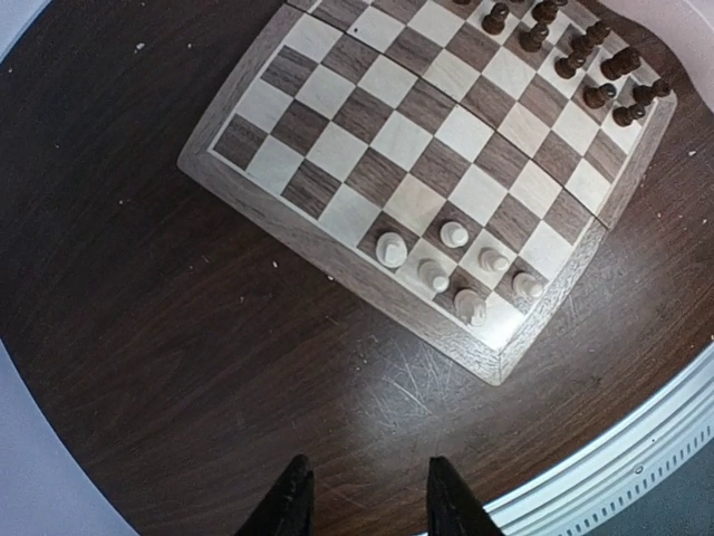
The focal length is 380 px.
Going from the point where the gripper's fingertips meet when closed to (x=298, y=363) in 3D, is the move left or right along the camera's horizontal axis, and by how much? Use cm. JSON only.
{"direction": "left", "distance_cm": 5.5}

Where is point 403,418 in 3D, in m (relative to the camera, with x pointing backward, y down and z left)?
(-0.289, 0.112, -0.029)

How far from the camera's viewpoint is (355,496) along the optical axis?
11.99 inches

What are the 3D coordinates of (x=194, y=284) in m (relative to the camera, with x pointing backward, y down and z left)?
(-0.279, 0.004, 0.138)

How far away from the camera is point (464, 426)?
0.289 metres

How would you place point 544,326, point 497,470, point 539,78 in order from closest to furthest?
1. point 539,78
2. point 544,326
3. point 497,470

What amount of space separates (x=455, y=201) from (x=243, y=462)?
0.937ft

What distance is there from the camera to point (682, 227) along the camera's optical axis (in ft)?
0.832

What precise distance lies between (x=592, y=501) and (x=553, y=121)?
1.195 feet

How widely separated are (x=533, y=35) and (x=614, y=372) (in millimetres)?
279

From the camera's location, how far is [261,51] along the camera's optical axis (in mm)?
224

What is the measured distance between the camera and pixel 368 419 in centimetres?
29.0

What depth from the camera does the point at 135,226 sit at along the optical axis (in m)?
0.273

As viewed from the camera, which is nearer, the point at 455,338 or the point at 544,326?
the point at 455,338

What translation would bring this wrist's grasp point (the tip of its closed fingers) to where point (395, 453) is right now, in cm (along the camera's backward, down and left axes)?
(-20.2, 9.5, -2.2)

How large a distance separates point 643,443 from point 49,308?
623mm

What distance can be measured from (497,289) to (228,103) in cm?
22.7

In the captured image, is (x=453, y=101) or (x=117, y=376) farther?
(x=117, y=376)

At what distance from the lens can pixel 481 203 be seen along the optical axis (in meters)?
0.236

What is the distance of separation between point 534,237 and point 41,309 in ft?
1.522

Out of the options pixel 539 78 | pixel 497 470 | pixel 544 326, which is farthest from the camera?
pixel 497 470

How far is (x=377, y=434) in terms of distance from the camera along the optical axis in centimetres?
29.3

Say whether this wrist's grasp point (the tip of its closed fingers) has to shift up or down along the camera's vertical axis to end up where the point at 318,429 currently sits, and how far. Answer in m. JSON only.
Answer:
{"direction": "down", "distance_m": 0.072}

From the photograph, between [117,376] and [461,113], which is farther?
[117,376]

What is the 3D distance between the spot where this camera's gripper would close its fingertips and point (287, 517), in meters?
0.034

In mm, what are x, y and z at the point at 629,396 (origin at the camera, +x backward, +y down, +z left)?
(-280, 110, -244)

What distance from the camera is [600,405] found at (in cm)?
28.2
